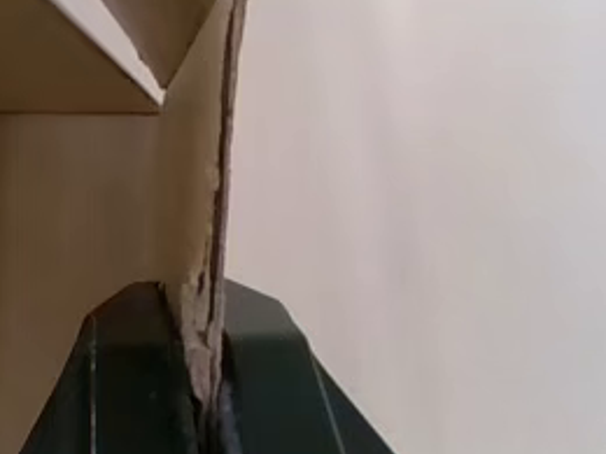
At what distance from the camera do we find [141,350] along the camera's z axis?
0.072 metres

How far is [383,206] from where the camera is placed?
0.194 meters

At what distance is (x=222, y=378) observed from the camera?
68 mm

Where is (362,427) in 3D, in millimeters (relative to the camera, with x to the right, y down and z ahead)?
(4, 15, 69)

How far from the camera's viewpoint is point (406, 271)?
0.636 ft

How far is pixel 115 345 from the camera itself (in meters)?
0.072

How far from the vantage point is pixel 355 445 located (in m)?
0.067

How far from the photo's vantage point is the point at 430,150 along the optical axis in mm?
198

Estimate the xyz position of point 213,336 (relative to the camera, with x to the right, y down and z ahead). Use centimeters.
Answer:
(-0.7, 0.8, 7.0)

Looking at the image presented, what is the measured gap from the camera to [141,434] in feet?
0.211

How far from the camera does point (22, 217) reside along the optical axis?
0.429 feet
